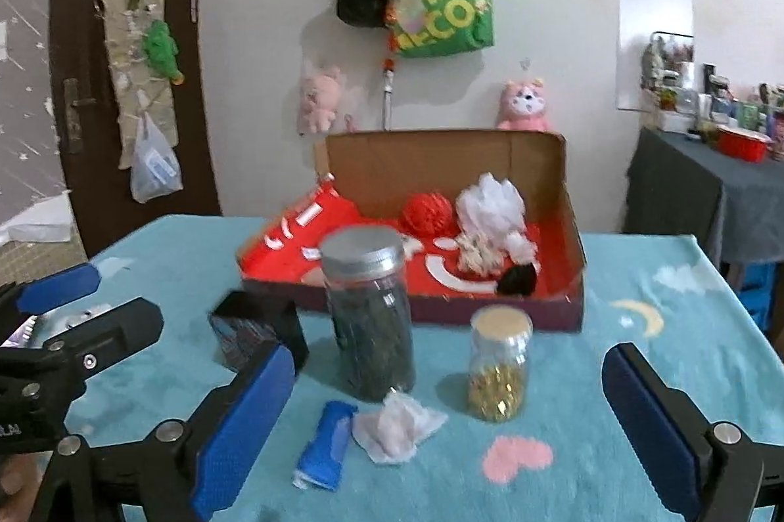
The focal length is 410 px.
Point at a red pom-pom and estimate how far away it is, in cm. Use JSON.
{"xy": [426, 213], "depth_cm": 55.1}
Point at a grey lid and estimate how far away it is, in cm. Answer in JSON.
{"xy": [363, 251], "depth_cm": 25.1}
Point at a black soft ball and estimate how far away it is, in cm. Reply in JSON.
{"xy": [518, 280], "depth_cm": 40.3}
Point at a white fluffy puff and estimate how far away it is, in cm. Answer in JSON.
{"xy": [490, 203], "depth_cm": 52.7}
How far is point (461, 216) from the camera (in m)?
0.55
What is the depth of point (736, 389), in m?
0.26
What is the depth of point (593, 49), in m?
1.24
